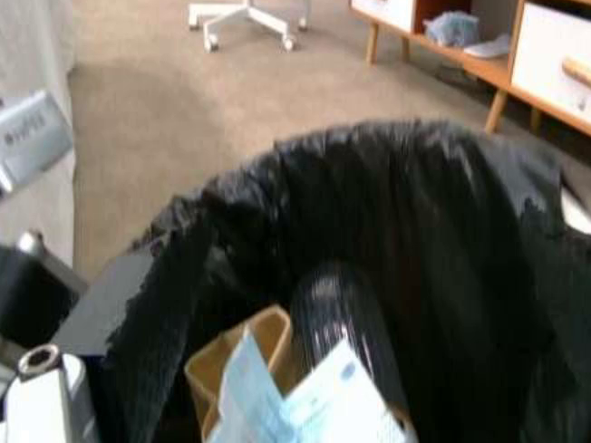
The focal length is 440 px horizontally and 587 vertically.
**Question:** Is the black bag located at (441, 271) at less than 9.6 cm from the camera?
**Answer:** Nope.

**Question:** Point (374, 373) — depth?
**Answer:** About 19.7 cm.

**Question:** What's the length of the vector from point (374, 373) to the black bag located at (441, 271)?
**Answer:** About 4.8 cm.

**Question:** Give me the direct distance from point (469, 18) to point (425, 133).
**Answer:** About 161.2 cm.

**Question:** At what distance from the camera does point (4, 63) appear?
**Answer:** About 79.3 cm.

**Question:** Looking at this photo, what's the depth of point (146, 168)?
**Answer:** About 128.6 cm.

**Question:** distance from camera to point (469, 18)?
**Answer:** About 160.0 cm.

